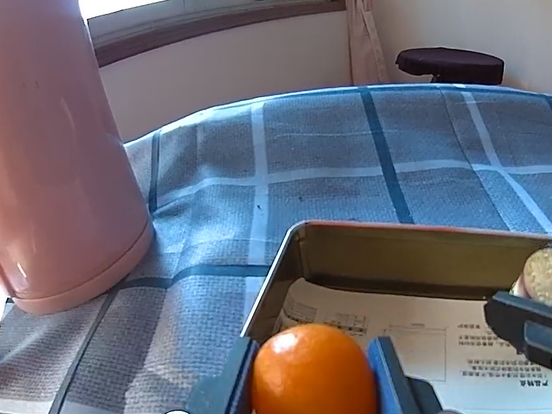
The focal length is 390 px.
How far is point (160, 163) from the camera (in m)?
0.335
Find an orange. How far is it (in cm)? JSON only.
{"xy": [311, 380], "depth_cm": 9.4}
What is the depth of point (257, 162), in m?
0.318
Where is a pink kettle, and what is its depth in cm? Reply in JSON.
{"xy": [48, 241], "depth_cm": 20.6}
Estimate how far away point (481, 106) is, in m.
0.337
